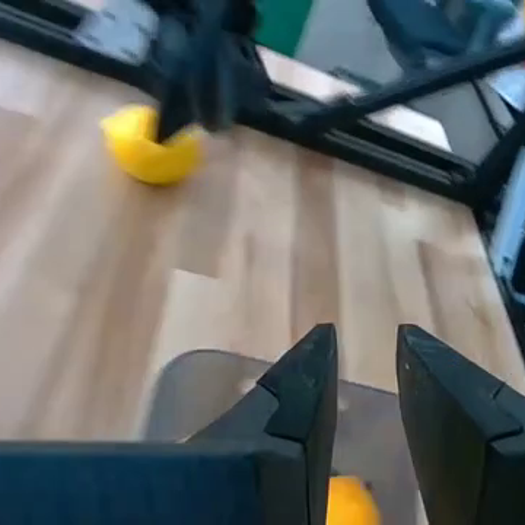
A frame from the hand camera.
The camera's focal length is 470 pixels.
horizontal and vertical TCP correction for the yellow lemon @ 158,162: left: 14.0 cm and up: 0.8 cm
